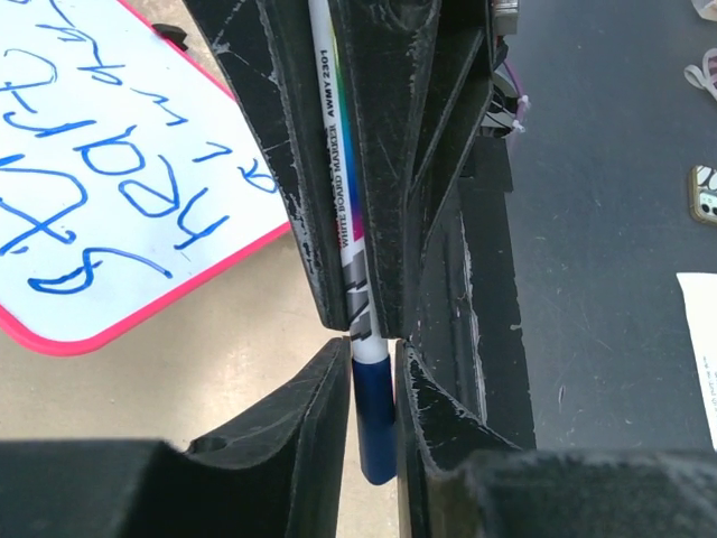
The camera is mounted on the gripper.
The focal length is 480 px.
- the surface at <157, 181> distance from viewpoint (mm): 339
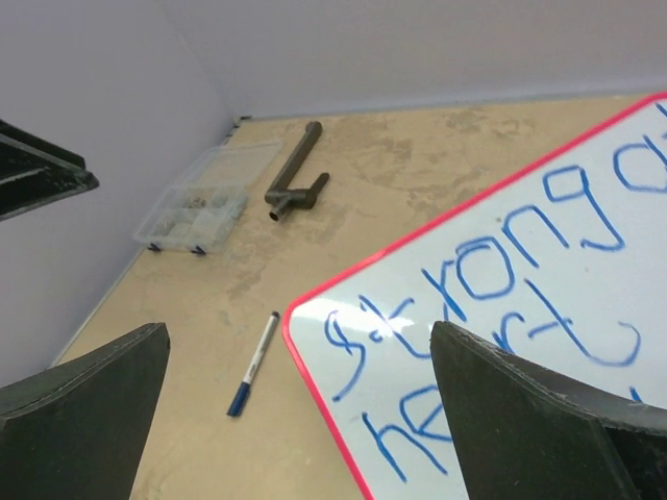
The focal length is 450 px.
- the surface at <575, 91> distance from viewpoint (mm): 655
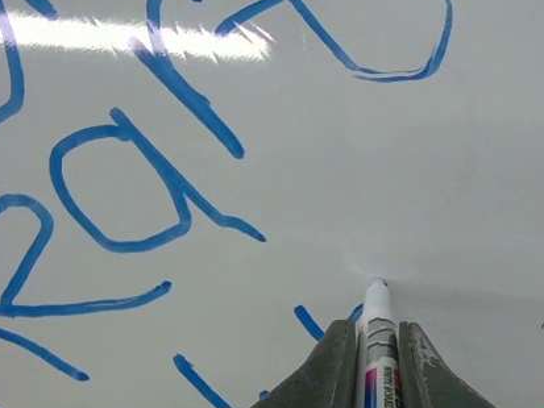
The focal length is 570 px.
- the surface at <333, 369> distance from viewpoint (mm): 105
